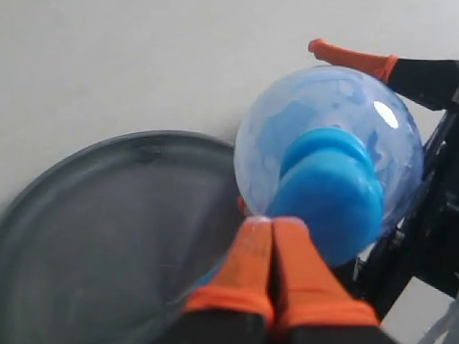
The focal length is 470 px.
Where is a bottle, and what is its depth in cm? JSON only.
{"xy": [340, 178], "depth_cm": 14.1}
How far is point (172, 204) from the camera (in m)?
0.36
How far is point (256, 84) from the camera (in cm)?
38.8
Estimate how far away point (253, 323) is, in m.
0.07
